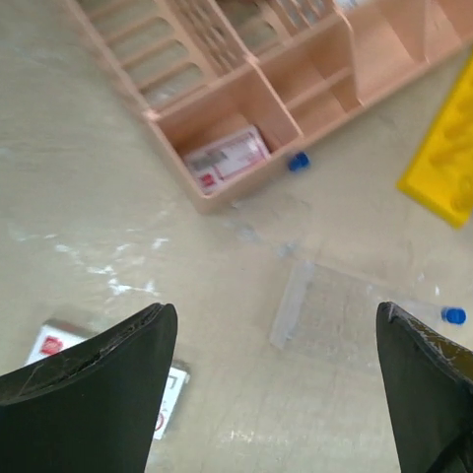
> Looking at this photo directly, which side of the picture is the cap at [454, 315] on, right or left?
Right.
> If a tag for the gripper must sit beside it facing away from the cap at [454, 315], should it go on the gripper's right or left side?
Left.
